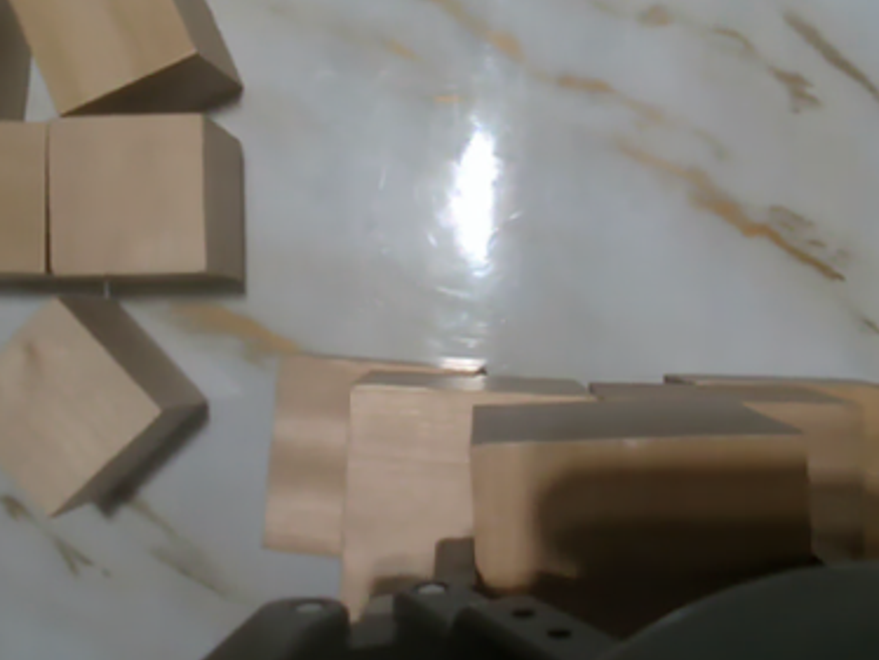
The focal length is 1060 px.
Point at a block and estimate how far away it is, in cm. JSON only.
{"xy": [74, 407], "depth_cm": 32.7}
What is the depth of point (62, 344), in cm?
32.7
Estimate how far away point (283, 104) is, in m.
0.376
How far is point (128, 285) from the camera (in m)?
0.377
